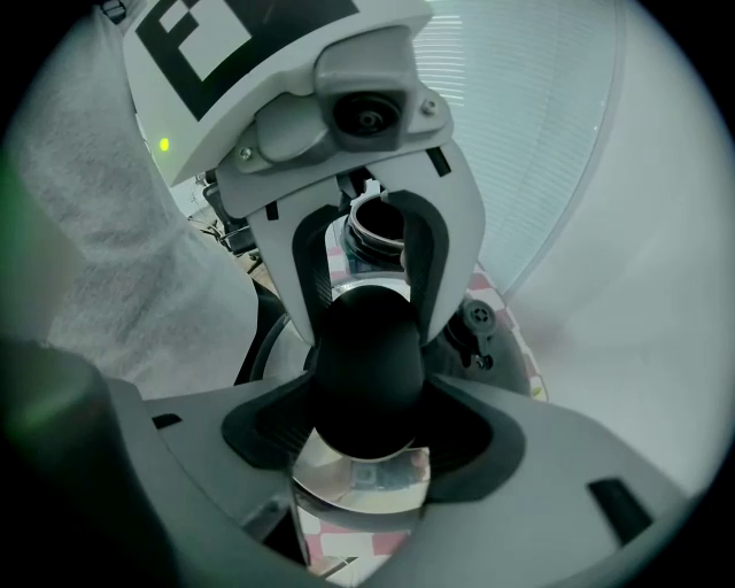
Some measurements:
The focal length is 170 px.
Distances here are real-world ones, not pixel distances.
the point at x=355, y=385 to the point at x=438, y=207 dist: 4.0 inches.
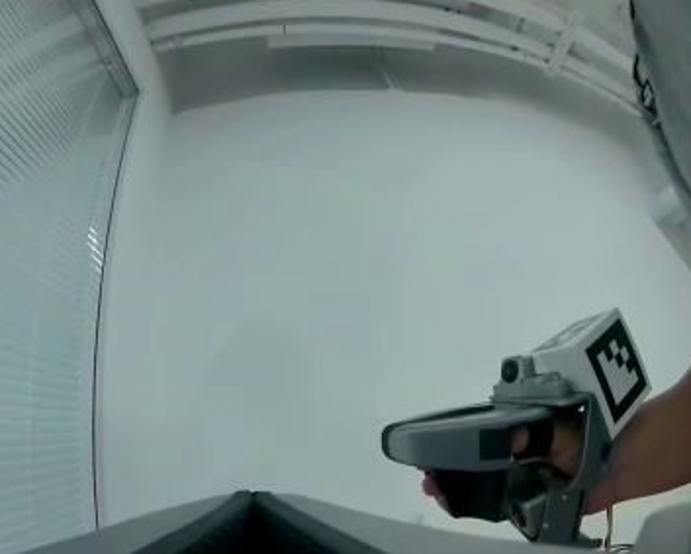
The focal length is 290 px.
the point at x=490, y=312 to the point at x=69, y=433 dist: 47.5 inches.
